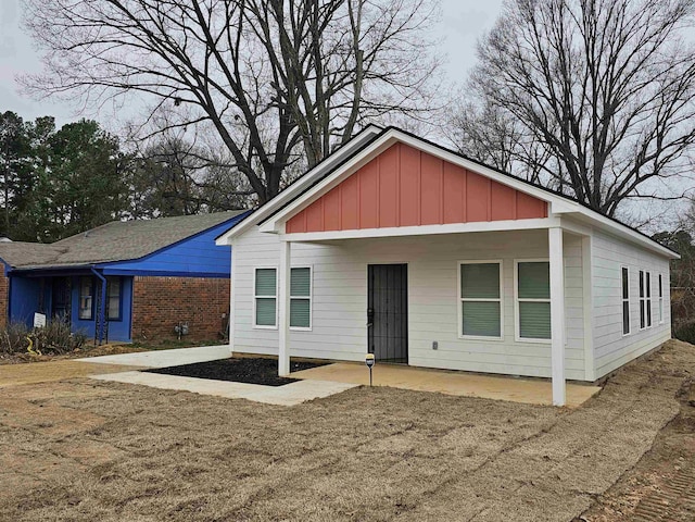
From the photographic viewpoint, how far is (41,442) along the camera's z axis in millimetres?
5746

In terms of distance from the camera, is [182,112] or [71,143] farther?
[71,143]

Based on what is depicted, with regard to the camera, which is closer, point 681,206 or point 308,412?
point 308,412

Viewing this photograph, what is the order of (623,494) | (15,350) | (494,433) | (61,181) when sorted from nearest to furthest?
1. (623,494)
2. (494,433)
3. (15,350)
4. (61,181)

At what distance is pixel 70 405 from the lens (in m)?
7.57

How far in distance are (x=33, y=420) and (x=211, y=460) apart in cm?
294

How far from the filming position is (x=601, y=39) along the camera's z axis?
2248 centimetres

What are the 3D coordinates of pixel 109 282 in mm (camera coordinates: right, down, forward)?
(-7157, 636, 17203)

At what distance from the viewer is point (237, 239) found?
42.9ft

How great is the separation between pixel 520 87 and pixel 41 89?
61.6 ft

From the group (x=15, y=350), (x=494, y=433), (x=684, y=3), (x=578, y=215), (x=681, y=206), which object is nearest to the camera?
(x=494, y=433)

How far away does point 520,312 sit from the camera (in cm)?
965

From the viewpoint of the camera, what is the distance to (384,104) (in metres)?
21.8

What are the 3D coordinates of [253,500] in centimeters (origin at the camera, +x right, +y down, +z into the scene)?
(-68, 174, 417)

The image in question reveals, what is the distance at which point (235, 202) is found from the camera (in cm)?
3097

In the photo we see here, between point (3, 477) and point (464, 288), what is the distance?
24.8 ft

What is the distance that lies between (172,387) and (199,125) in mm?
23692

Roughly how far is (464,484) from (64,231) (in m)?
30.8

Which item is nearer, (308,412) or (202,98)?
(308,412)

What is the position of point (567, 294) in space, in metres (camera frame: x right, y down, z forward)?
(3.53, 0.53, 9.19)

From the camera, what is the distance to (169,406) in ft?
24.6

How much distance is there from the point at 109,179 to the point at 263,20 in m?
14.1

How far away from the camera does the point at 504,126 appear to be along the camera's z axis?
25.7 meters
